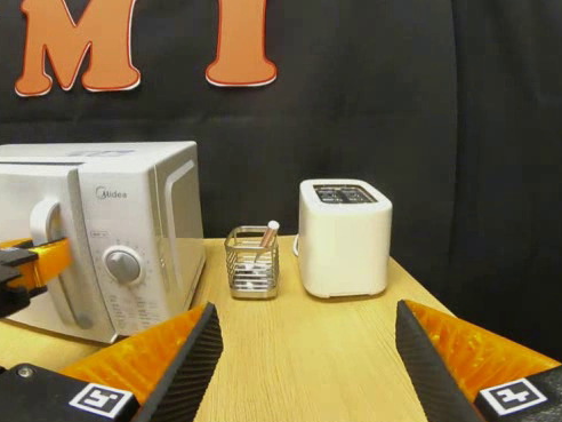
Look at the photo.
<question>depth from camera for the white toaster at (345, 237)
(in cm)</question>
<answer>48.3 centimeters</answer>
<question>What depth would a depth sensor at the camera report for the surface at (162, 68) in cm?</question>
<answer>71.3 centimeters</answer>
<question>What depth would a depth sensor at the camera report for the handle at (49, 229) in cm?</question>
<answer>31.2 centimeters</answer>
